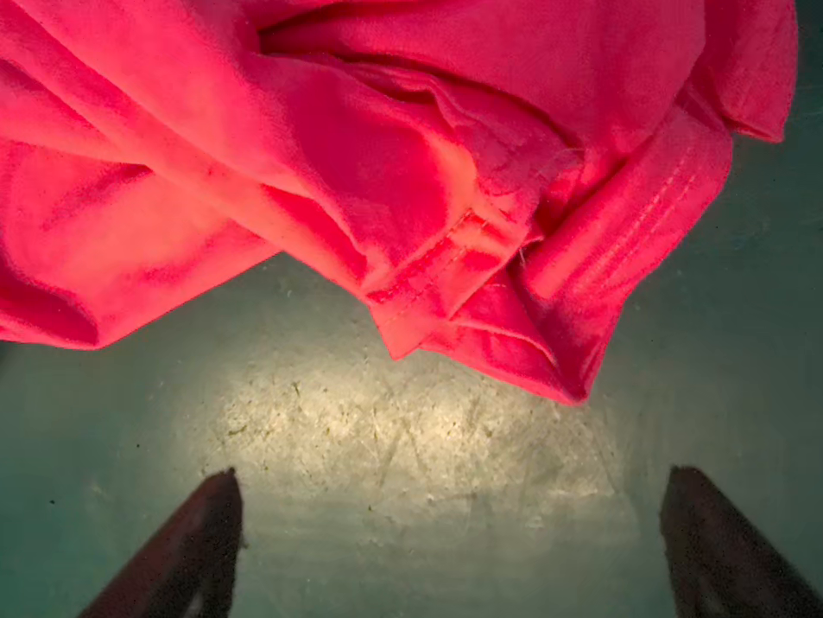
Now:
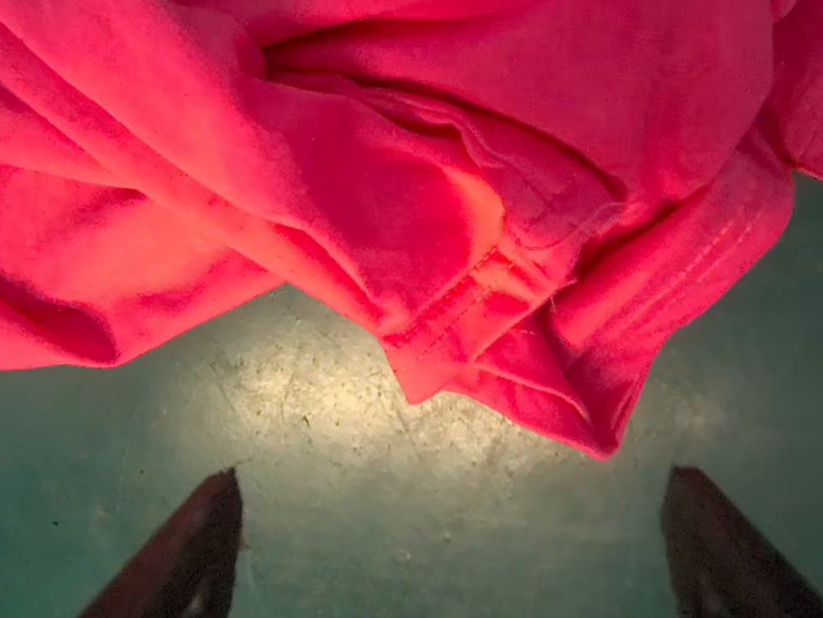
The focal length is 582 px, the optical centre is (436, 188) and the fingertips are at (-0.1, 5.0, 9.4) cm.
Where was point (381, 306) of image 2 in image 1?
[365, 255]
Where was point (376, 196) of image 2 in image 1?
[361, 155]
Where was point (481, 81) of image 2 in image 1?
[452, 51]
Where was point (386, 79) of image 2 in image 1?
[369, 54]
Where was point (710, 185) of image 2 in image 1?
[654, 136]
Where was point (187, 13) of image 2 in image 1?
out of view
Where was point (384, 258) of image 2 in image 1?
[367, 208]
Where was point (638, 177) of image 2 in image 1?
[591, 132]
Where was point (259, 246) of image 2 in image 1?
[254, 213]
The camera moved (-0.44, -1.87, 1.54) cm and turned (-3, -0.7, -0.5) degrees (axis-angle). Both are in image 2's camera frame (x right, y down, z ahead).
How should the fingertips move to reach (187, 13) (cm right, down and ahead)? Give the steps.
In image 1: out of view, so can't triangulate
Depth ≈ 14.9 cm
Right of the camera ≈ -6.4 cm
Down from the camera ≈ -4.2 cm
From the fingertips = (right, down, depth) - fingertips = (-6.4, -4.2, 14.9) - (-0.1, 5.0, 9.4) = (-6.3, -9.2, 5.5) cm
If I closed now, would that point be between the fingertips? no
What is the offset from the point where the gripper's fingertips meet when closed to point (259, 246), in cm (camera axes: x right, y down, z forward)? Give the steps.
In image 1: (254, 213)
Lens distortion: small
Corrected for the turn = (254, 213) rotated by (3, 0.7, 0.5) degrees = (262, 181)
Parallax in y = 181 - 246 = -65 px
Pixels from centre = 181 - 188 = -7 px
Depth = (focal length × move down - pixels from centre × move ahead) / parallax = (582 × (-1.87) - (-7) × 1.54) / (-65) = (-1088.34 - (-10.78)) / (-65) = -1077.56 / (-65) = 16.6 cm
Right of the camera ≈ -5.1 cm
Down from the camera ≈ 1.5 cm
From the fingertips = (right, down, depth) - fingertips = (-5.1, 1.5, 16.6) - (-0.1, 5.0, 9.4) = (-5.0, -3.5, 7.2) cm
If I closed now, would that point be between the fingertips? no
